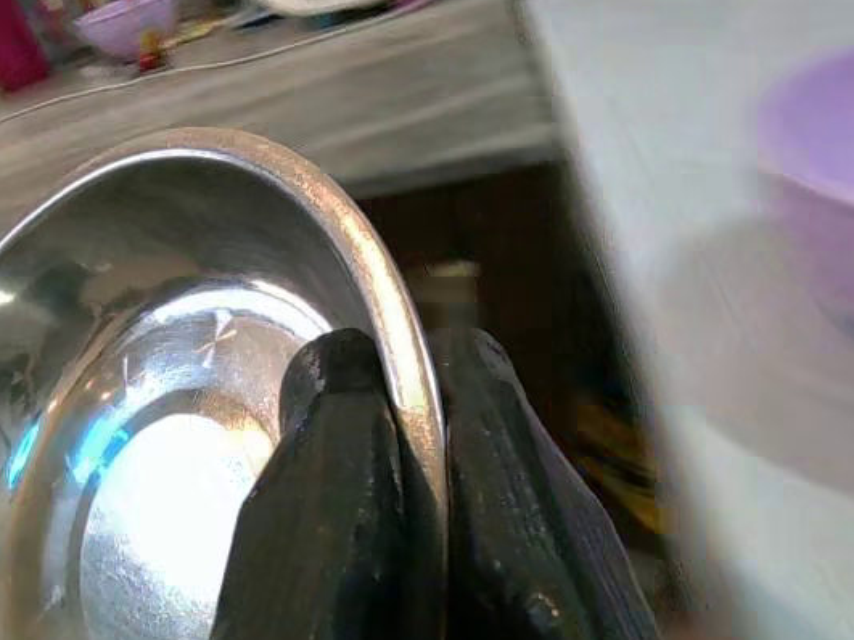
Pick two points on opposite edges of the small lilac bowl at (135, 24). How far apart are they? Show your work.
Actual size ≈ 11.3 cm
Opposite edges: (93, 44), (173, 7)
Size in the image = √((173 - 93)² + (44 - 7)²) = 88 px
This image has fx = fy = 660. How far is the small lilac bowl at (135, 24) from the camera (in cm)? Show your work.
Distance = focal length × actual size / size in the image = 660 × 11.3 / 88 = 84.8 cm
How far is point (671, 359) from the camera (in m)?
0.197
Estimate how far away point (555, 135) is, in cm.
34.2
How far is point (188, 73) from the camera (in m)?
0.695
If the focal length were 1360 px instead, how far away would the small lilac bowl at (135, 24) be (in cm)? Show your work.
Distance = focal length × actual size / size in the image = 1360 × 11.3 / 88 = 174.6 cm
